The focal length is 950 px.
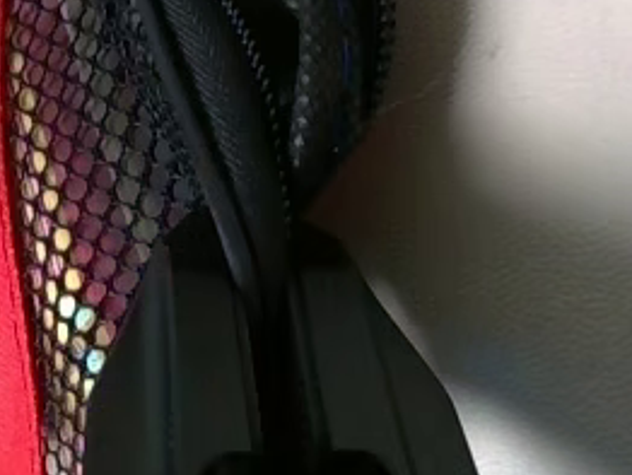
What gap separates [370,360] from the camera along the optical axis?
103 mm

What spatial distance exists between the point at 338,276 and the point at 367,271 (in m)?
0.035

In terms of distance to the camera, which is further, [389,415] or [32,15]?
[32,15]

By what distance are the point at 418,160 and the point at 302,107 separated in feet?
0.099

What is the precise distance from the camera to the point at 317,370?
3.97 inches

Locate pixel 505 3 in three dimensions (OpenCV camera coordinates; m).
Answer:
(0.025, -0.031, 0.127)

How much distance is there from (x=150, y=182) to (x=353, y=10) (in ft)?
0.120

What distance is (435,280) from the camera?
143 millimetres

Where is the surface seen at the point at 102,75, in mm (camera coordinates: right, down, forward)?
(-31, -23, 133)

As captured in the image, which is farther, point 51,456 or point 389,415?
point 51,456

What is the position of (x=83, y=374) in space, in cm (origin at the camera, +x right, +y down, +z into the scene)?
(-3.5, 2.1, 14.1)

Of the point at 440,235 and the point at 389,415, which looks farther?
the point at 440,235

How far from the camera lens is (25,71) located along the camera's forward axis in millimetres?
149

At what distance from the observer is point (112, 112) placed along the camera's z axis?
0.434 feet

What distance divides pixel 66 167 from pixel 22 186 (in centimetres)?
1.5

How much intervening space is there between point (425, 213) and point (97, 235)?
0.158 feet

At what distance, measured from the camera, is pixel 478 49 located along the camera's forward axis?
13.1 centimetres

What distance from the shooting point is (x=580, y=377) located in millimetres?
128

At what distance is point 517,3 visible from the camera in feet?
0.412

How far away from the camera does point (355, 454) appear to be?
92 mm
